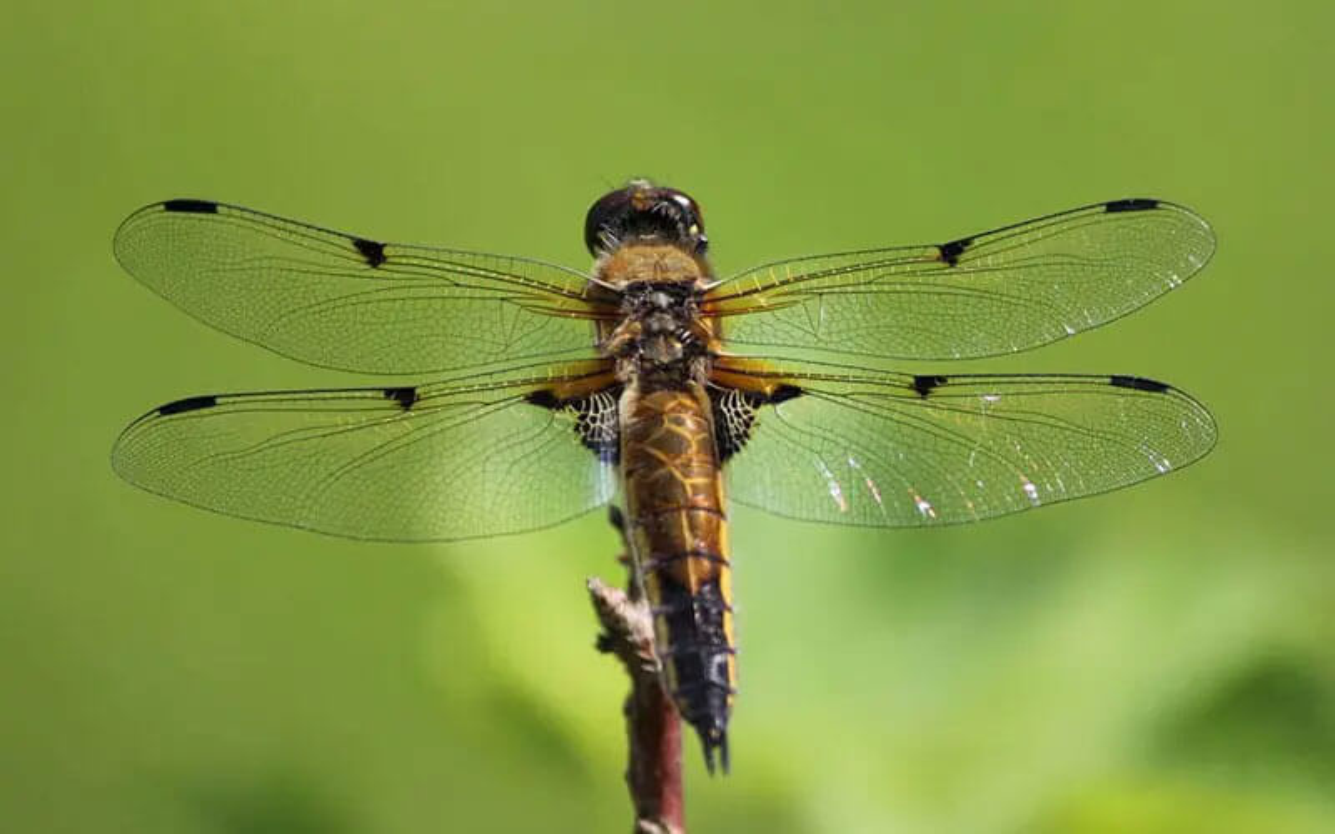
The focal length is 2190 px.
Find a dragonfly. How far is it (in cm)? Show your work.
Position in the image: (663, 389)
Endpoints: (120, 439), (1188, 397)
Size in pixels = √((1188 − 120)² + (439 − 397)²) = 1069 px
True size ≈ 7.2 cm
Depth = focal length × true size ÷ size in pixels = 2190 × 7.2 ÷ 1069 = 14.8 cm
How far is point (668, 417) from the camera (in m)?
0.139
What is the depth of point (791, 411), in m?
0.147
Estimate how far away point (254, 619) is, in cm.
20.2
